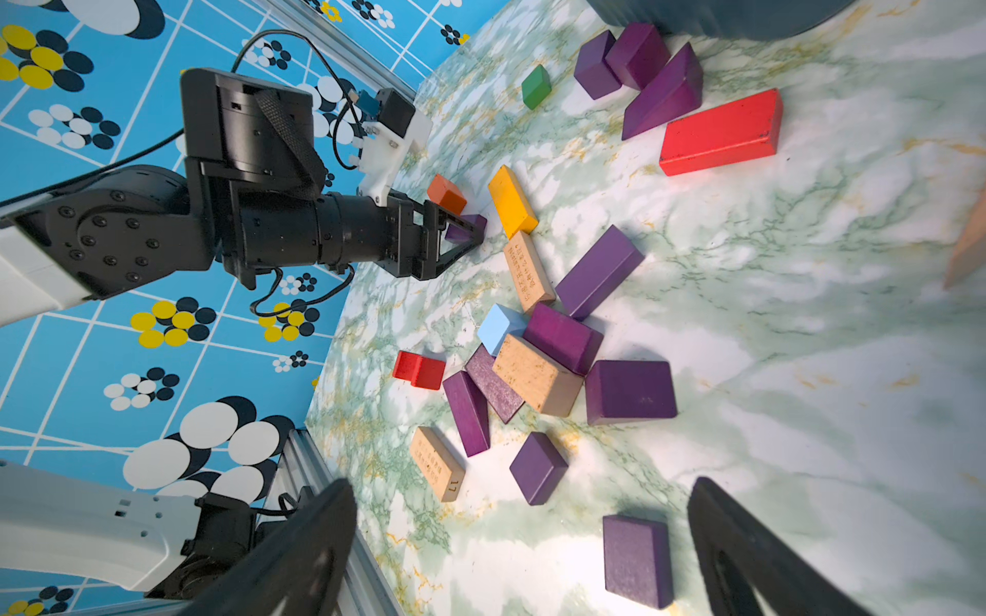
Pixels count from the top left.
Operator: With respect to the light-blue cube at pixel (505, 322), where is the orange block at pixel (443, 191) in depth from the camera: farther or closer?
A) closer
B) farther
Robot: B
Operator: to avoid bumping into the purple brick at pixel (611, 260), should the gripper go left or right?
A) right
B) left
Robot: B
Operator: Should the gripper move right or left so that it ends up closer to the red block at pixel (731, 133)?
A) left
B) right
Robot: B
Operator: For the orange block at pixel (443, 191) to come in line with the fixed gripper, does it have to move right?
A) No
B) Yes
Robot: B
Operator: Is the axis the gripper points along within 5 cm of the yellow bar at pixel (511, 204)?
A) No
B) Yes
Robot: B
